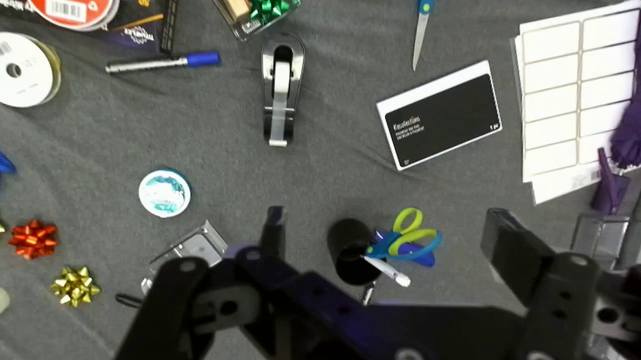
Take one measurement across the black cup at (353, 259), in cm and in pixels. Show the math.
Real span ≈ 11.4 cm
Edge pixels: (346, 219), (359, 285)
Apparent span = sqrt((359 - 346)^2 + (285 - 219)^2) = 67 px
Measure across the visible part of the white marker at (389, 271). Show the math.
Real span ≈ 7.6 cm
Edge pixels: (368, 257), (409, 284)
Apparent span = sqrt((409 - 368)^2 + (284 - 257)^2) = 49 px
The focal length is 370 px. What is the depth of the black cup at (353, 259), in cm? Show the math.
Distance from the camera = focal length * real span / apparent span = 370 * 11.4 / 67 = 63.0 cm
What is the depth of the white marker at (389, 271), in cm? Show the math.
Distance from the camera = focal length * real span / apparent span = 370 * 7.6 / 49 = 57.4 cm
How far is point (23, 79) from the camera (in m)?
0.521
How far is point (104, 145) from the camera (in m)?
0.575
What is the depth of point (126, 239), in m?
0.622
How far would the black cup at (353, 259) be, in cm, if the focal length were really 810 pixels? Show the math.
Distance from the camera = focal length * real span / apparent span = 810 * 11.4 / 67 = 137.8 cm
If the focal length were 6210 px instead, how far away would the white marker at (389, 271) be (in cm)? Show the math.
Distance from the camera = focal length * real span / apparent span = 6210 * 7.6 / 49 = 963.2 cm
